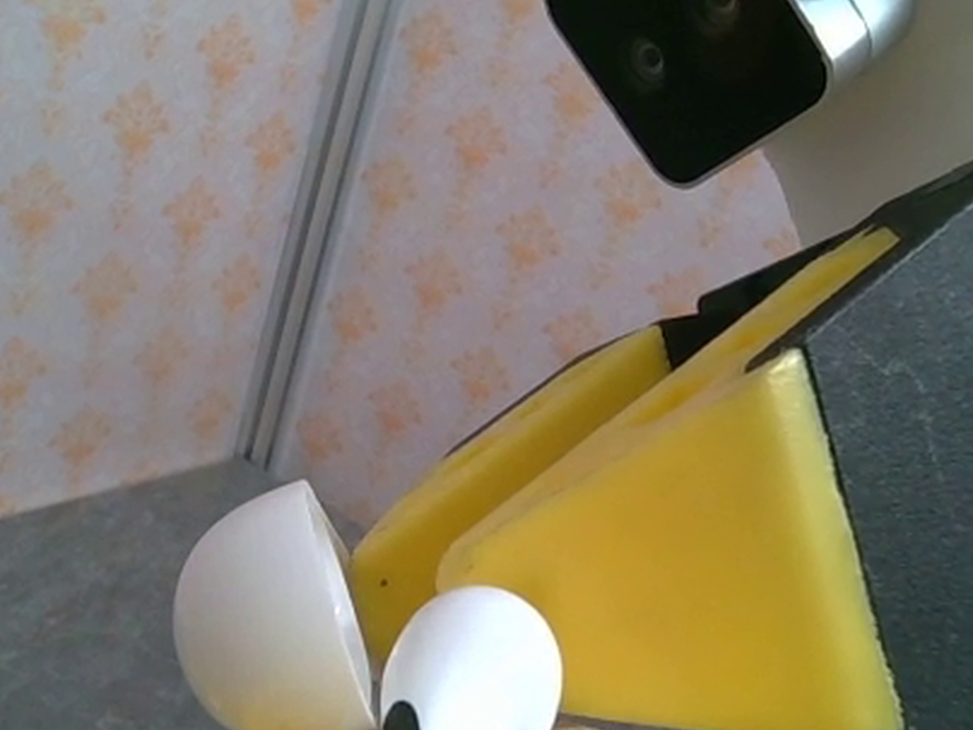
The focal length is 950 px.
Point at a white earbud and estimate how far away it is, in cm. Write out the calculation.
Pixel: (475, 668)
Endpoints: (384, 670), (559, 670)
Apparent size = 559 − 384 = 175 px
True size ≈ 1.4 cm
Distance = focal length × true size ÷ apparent size = 950 × 1.4 ÷ 175 = 7.6 cm
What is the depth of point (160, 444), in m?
0.836
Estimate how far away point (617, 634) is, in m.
0.086
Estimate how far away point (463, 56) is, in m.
0.780
